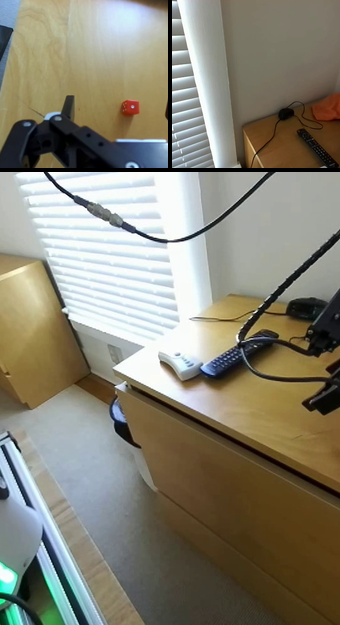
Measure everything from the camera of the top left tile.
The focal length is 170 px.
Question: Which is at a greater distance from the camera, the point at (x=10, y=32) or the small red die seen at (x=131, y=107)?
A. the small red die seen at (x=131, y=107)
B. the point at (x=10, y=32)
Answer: B

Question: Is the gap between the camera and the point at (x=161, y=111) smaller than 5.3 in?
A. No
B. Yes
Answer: A

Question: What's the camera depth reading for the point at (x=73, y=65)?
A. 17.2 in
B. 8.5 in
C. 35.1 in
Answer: B

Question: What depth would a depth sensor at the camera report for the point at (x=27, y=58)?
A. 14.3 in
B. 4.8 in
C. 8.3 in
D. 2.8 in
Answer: C

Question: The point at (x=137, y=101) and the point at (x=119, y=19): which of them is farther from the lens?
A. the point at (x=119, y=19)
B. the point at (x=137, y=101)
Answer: A

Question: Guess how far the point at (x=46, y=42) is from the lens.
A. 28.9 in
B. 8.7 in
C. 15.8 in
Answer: B

